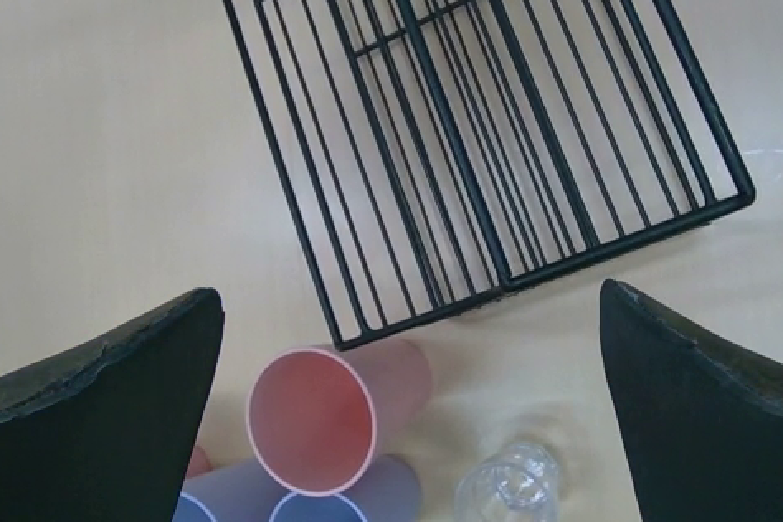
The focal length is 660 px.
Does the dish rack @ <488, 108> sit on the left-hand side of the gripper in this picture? no
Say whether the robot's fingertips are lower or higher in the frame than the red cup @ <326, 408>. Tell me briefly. The robot's fingertips are higher in the frame.
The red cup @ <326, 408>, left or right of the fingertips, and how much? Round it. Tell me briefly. Maybe 3 in to the left.
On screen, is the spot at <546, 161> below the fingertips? No.
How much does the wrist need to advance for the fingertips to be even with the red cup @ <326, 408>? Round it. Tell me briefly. Looks like 4 in.
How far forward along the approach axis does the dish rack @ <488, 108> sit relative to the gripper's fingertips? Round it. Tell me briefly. Approx. 11 in.
